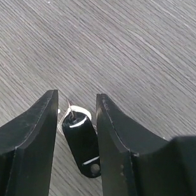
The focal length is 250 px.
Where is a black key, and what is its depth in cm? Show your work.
Position in the image: (81, 141)
Opposite edges: (70, 104), (91, 177)
Size in the image = √((91 - 70)² + (177 - 104)²) = 76 px
Physical size ≈ 5.4 cm
Depth = focal length × physical size / size in the image = 250 × 5.4 / 76 = 17.8 cm
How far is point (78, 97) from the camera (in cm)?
19.2
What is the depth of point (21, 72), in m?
0.198
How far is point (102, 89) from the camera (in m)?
0.194
